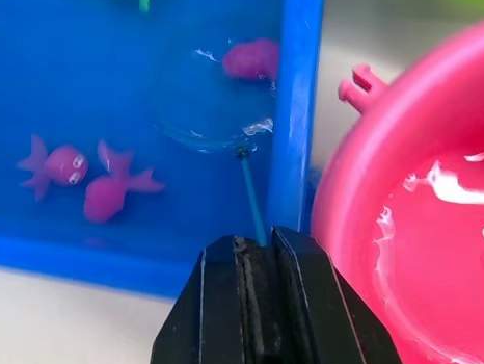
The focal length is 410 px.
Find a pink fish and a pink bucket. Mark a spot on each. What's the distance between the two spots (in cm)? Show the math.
Pink fish: pixel (250, 60), depth: about 17.1 cm
Pink bucket: pixel (467, 283), depth: about 14.4 cm
Difference in the image plane: about 11.7 cm
Depth difference = 17.1 - 14.4 = 2.7 cm
Distance = sqrt(difference in the image plane^2 + depth difference^2) = sqrt(11.7^2 + 2.7^2) = 12.0 cm
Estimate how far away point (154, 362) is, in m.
0.06
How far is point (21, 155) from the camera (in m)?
0.20
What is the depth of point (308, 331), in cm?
6.1
